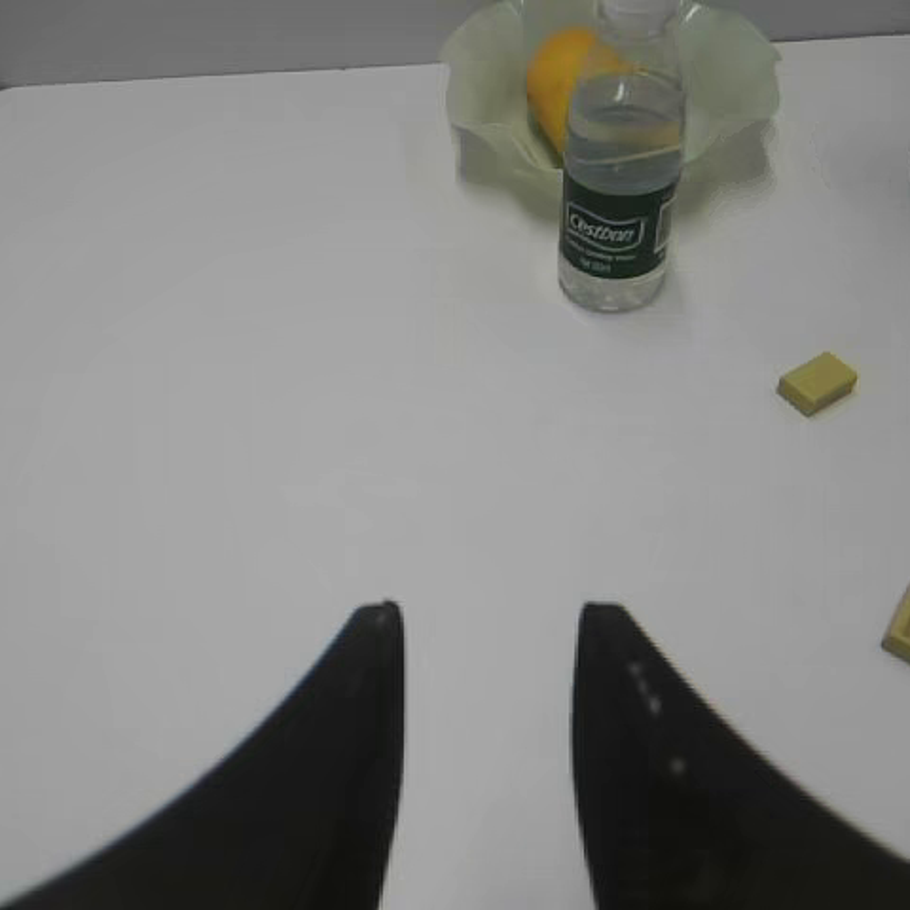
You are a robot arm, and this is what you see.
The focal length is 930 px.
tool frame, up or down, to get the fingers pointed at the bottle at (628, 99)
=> Up
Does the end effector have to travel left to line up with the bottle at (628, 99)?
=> No
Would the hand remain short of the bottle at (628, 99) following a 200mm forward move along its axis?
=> Yes
